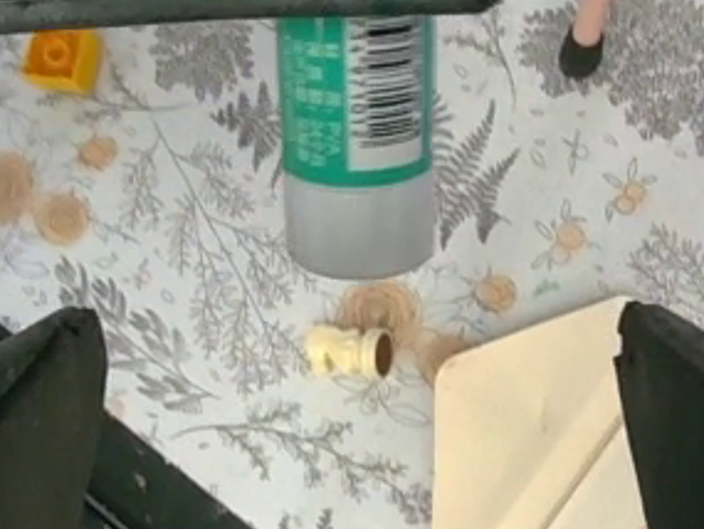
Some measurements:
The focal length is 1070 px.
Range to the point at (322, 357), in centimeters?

About 50.5 cm from the camera.

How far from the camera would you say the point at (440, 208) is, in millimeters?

I'd say 518 mm.

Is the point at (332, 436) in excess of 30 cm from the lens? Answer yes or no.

yes

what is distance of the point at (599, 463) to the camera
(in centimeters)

47.6 cm.

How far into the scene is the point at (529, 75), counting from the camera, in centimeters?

Maybe 52.3 cm.

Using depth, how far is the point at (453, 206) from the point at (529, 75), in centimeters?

7.6 cm or so.

